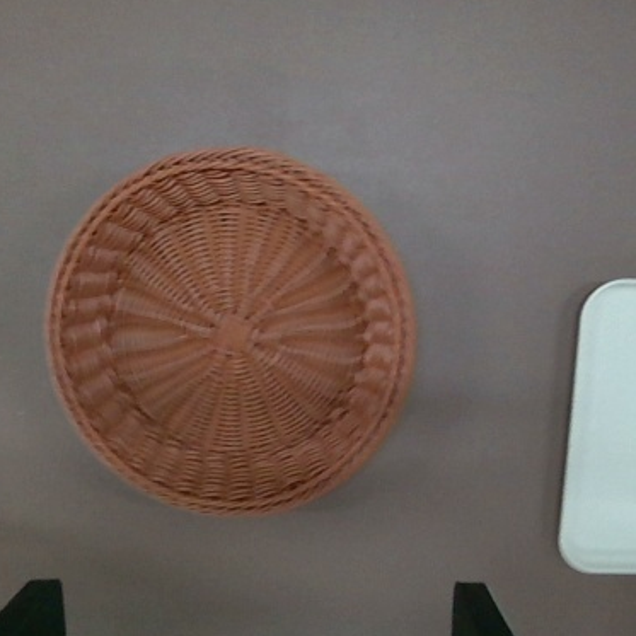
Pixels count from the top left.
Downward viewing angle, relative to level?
85°
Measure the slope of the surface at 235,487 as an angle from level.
52°
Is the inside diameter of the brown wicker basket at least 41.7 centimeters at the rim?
nope
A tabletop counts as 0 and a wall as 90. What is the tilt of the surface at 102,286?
54°
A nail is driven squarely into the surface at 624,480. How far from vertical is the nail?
0°
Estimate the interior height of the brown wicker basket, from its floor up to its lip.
4.8 centimeters
